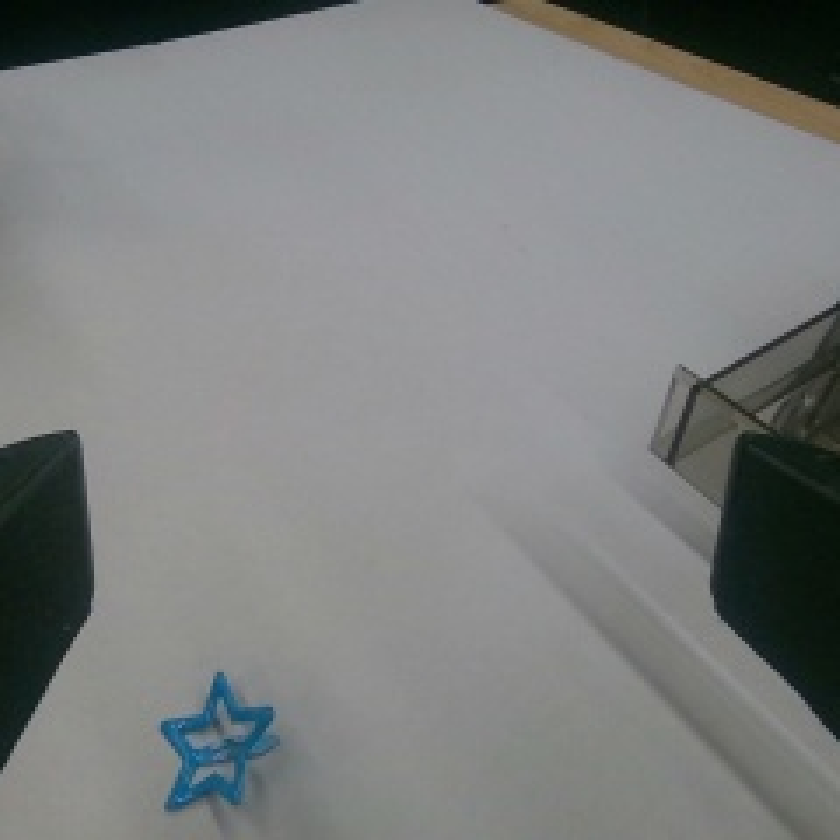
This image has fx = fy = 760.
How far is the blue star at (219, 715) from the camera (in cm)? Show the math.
Physical size ≈ 2.7 cm
Endpoints: (217, 673), (223, 792)
Apparent size = √((223 - 217)² + (792 - 673)²) = 119 px
Depth = focal length · physical size / apparent size = 760 · 2.7 / 119 = 17.2 cm
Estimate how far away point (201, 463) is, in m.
0.246
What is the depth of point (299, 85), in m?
0.481
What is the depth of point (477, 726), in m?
0.182
